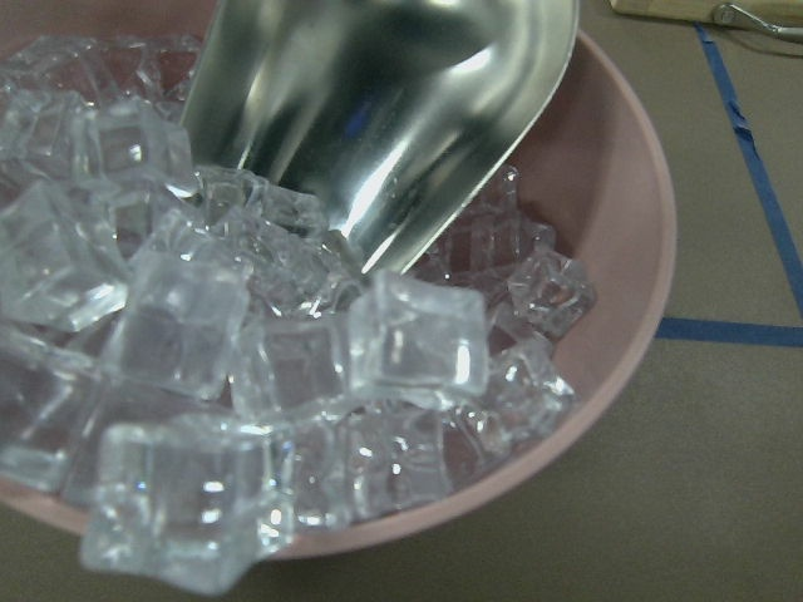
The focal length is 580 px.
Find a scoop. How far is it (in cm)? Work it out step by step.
Position in the image: (383, 107)
Opposite edges: (190, 136), (522, 136)
Apparent span = 522 - 190 = 332 px
Actual span: about 10.8 cm
Depth = focal length * actual span / apparent span = 580 * 10.8 / 332 = 18.9 cm
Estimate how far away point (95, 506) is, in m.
0.103
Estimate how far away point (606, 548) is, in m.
0.204
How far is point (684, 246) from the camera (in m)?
0.274
